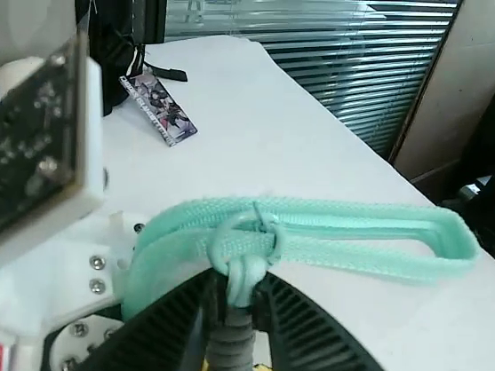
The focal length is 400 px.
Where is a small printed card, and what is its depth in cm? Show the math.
Pixel: (145, 89)
Edges: (136, 76), (184, 139)
Size in pixels = sqrt((184 - 136)**2 + (139 - 76)**2) = 79 px
True size ~ 9.2 cm
Depth = focal length * true size / size in pixels = 400 * 9.2 / 79 = 46.6 cm
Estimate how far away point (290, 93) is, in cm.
61.1
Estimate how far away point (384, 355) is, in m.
0.353
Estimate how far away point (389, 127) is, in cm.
115.8
